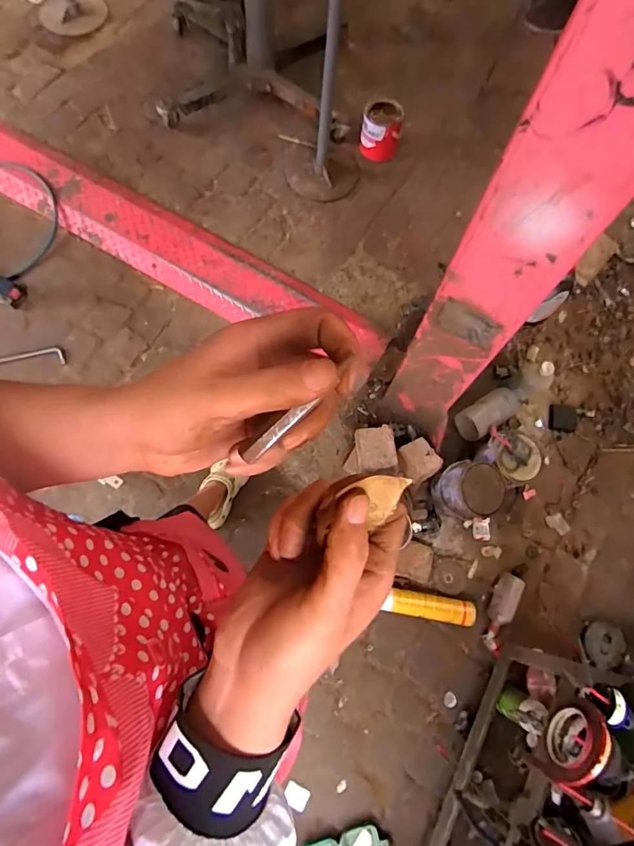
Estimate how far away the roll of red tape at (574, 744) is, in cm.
68.9
